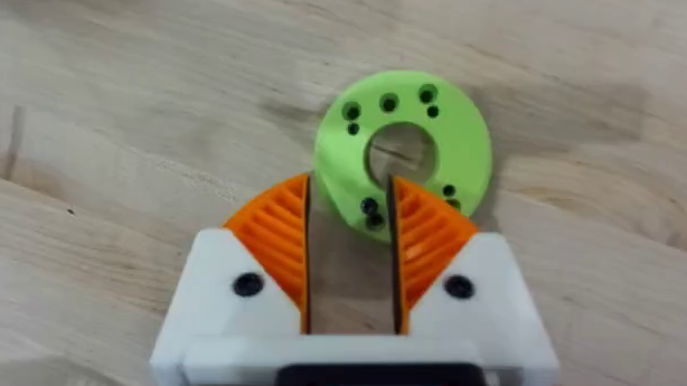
From this vantage point, how far off is the lime-green disc seen at (433,137)? 8.1in, roughly.
How far is the point at (66,159) from where the picture was taken? 9.8in.
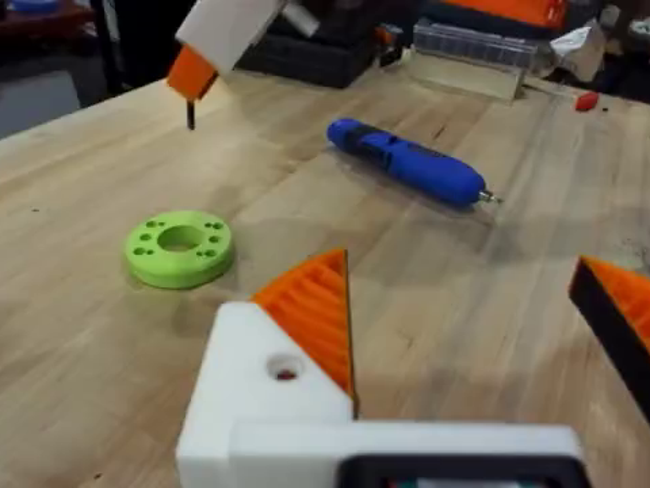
From this vantage point, how far off is the point at (249,293)? 16.1in, roughly.
How far is the point at (605,144) from where the picture was taken? 26.8in.
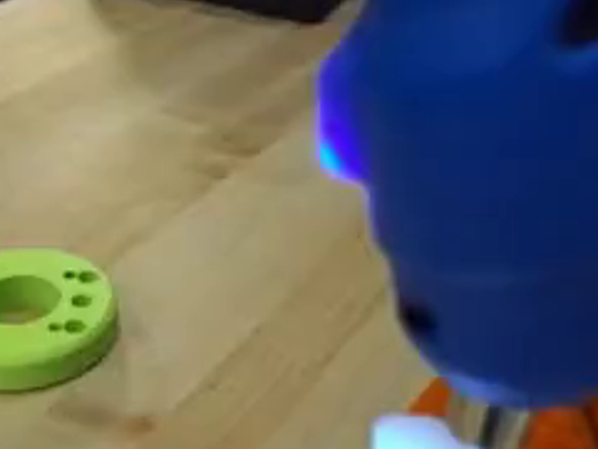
From this vantage point, how far off is the point at (125,440)? 15.0in, roughly.
How far is the point at (375,274) from where the picture was taken? 19.5in.
